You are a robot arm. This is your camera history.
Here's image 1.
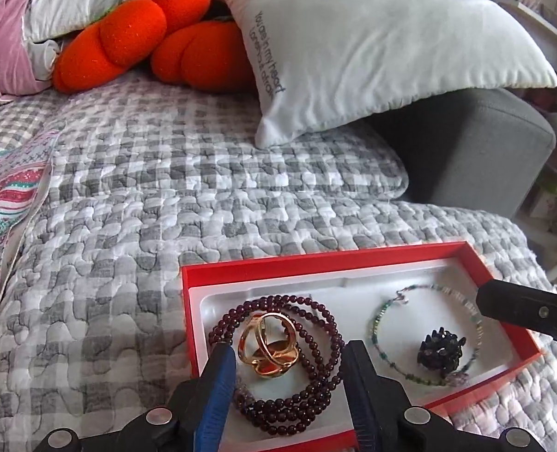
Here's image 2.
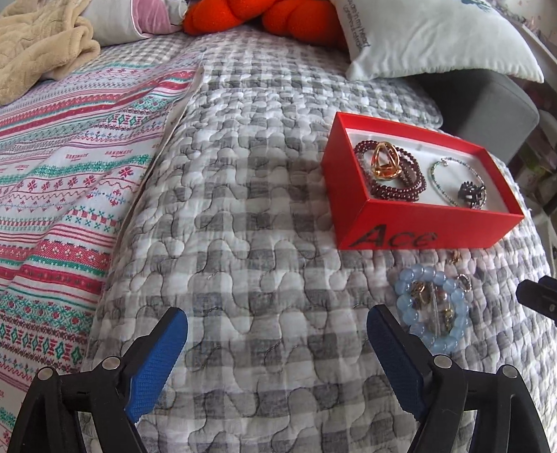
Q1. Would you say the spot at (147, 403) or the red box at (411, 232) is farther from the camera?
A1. red box at (411, 232)

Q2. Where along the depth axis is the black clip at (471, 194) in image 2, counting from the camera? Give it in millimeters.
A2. 172

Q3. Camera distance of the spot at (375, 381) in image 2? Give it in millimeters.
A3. 130

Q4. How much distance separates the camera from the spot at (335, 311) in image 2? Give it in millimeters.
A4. 155

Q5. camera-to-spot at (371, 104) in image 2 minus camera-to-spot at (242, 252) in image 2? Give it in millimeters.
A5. 186

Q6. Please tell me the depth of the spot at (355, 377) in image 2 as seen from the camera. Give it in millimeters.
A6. 131

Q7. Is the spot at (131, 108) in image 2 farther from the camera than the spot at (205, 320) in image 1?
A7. yes

